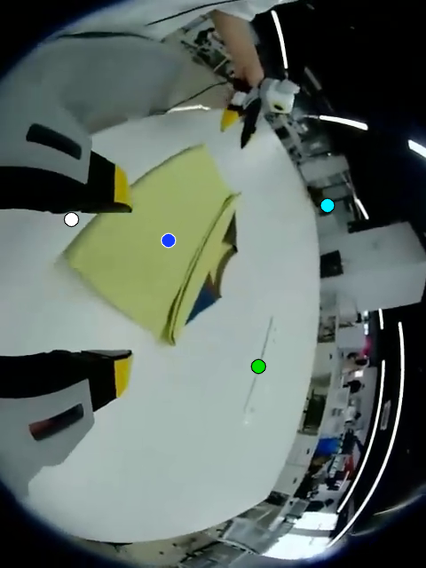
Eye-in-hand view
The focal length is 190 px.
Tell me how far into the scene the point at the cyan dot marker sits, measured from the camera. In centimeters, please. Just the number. 542.7
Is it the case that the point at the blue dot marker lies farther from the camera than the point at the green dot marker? No.
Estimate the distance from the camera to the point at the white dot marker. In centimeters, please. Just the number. 16.6
